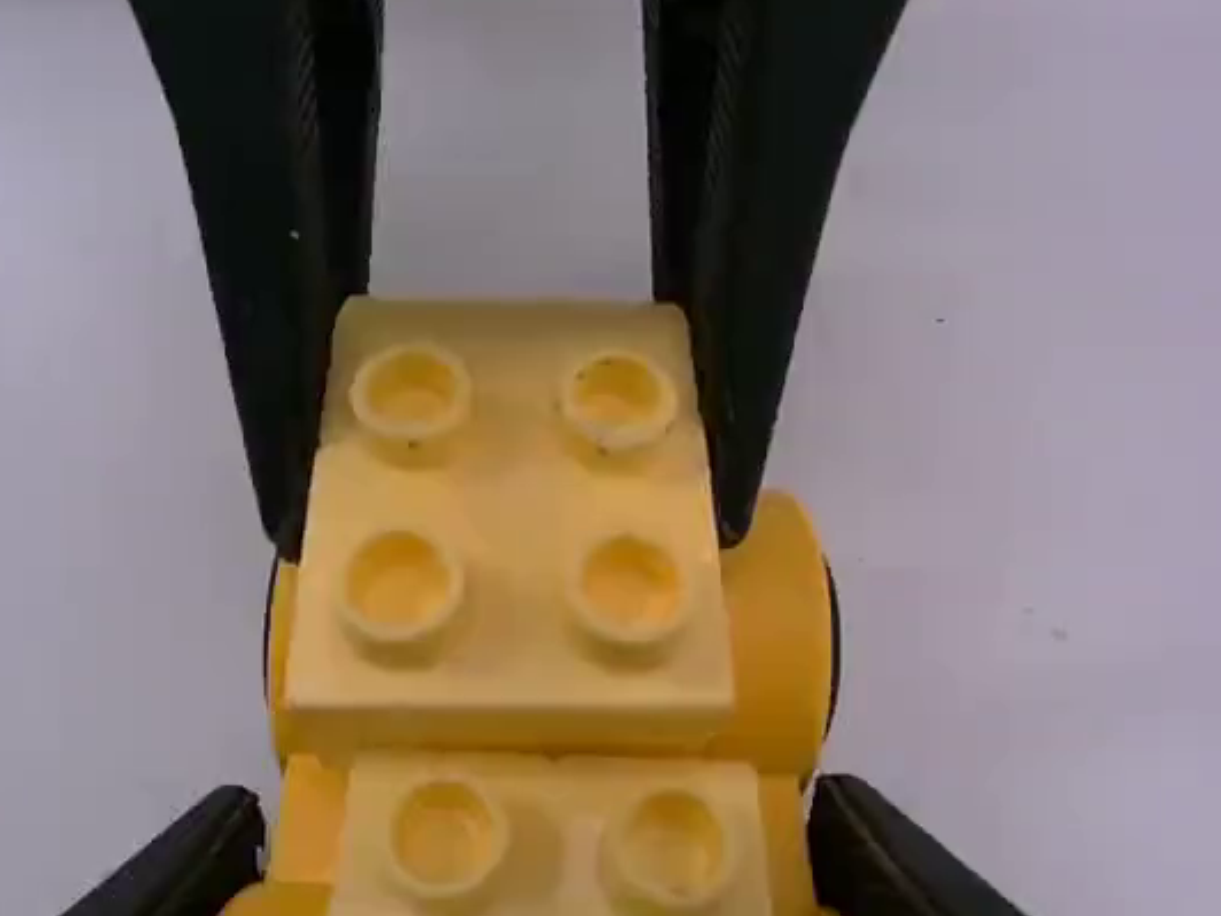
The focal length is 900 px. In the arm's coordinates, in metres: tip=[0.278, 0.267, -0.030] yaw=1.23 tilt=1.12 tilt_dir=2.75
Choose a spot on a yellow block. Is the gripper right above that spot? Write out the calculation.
Yellow block: pixel (508, 584)
Spot straight below the gripper: (546, 834)
Gap right in the image ≈ -0.006 m
Gap up in the image ≈ 0.006 m
Image right, in the arm's axes = (cos(yaw), sin(yaw)) = (cos(1.23), sin(1.23)) = (0.334, 0.942)
Image up, in the arm's axes = (-sin(yaw), cos(yaw)) = (-0.942, 0.334)
Move = gap right · image right + gap up · image up = -0.006 · (0.334, 0.942) + 0.006 · (-0.942, 0.334) = (-0.008, -0.004) m
New position = tip + move = (0.278, 0.267) + (-0.008, -0.004) = (0.270, 0.263) m
Distance to move = √((-0.008)² + (-0.004)²) = 0.009 m
Lined up (within 0.02 m)? 0.009 < 0.02, so yes
